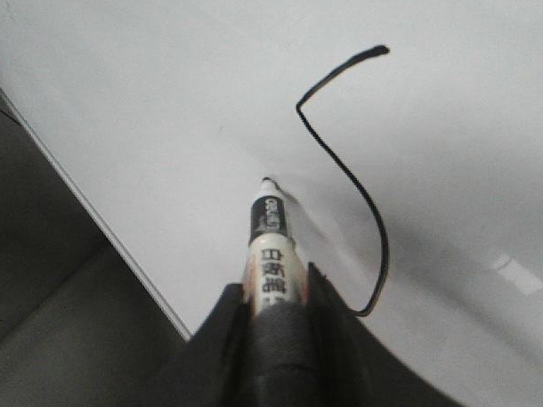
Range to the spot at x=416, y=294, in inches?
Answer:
6.3 inches
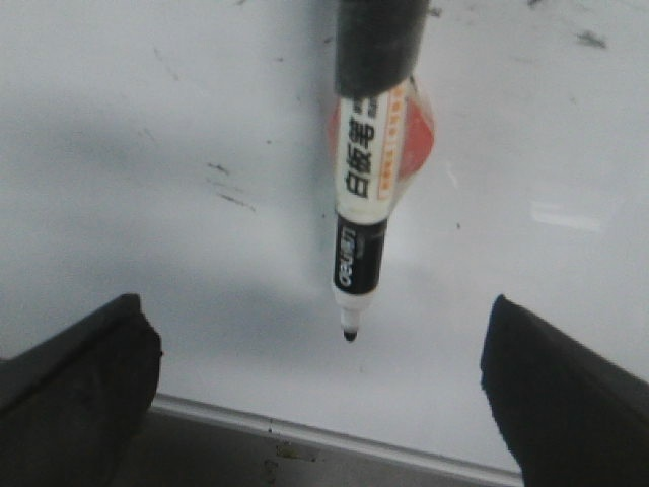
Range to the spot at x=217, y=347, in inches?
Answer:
9.0 inches
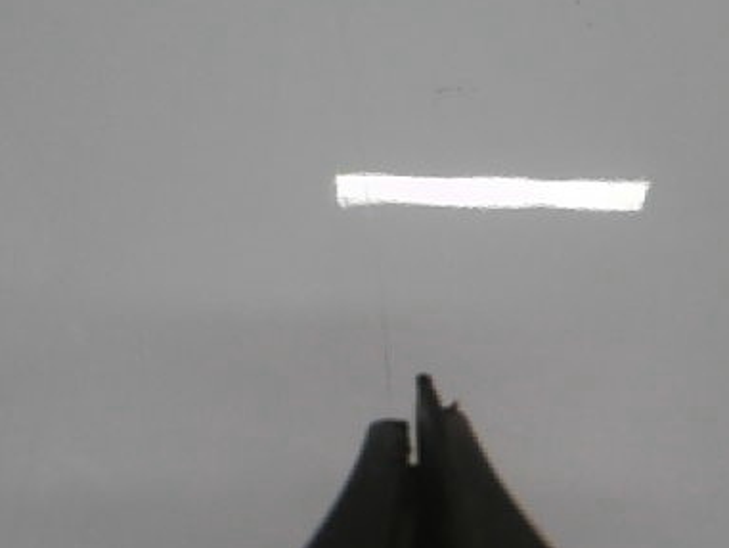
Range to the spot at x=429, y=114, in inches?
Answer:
12.1 inches
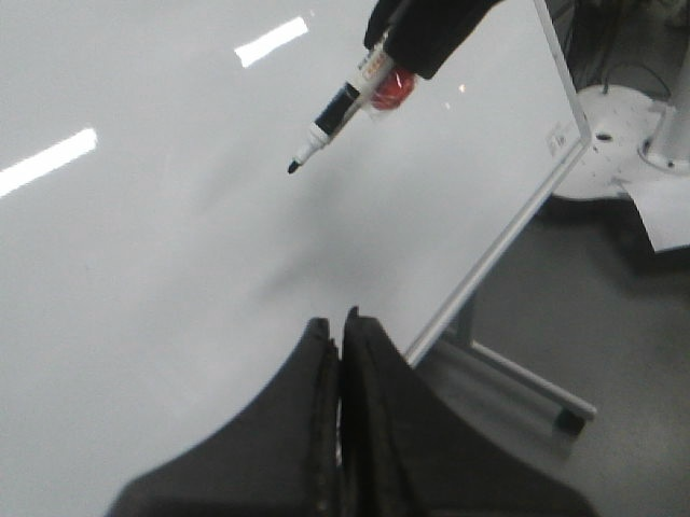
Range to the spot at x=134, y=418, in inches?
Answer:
12.6 inches
